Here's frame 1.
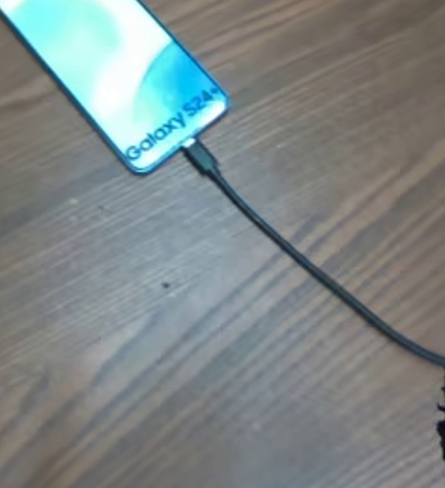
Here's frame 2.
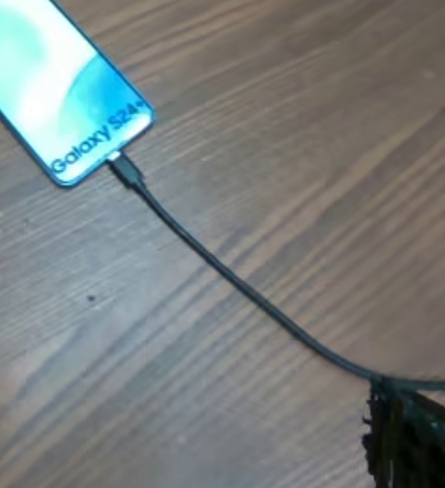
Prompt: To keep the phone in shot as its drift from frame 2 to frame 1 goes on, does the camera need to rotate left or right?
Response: right

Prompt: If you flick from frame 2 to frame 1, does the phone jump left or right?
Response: right

